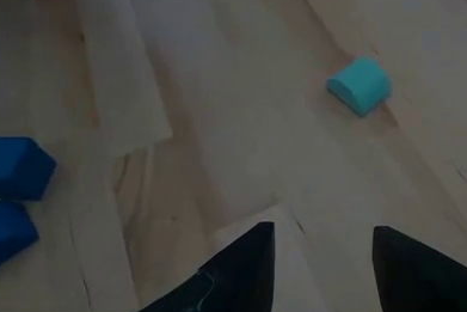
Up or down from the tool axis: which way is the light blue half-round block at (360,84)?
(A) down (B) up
B
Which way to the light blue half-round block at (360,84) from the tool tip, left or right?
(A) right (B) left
A
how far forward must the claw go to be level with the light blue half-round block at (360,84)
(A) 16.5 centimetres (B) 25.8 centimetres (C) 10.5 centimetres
A
